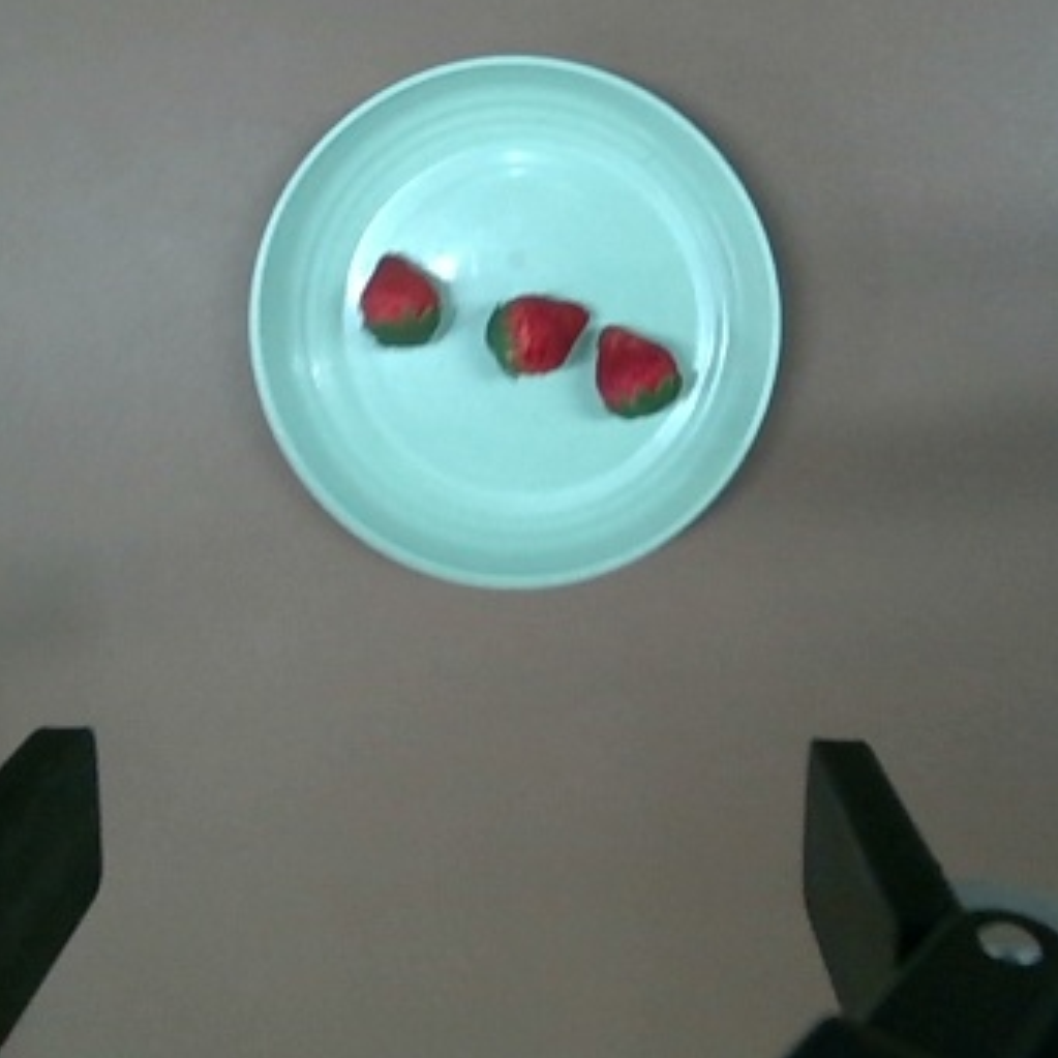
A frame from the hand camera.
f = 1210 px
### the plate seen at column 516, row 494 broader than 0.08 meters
yes

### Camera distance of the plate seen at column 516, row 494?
approximately 0.475 meters

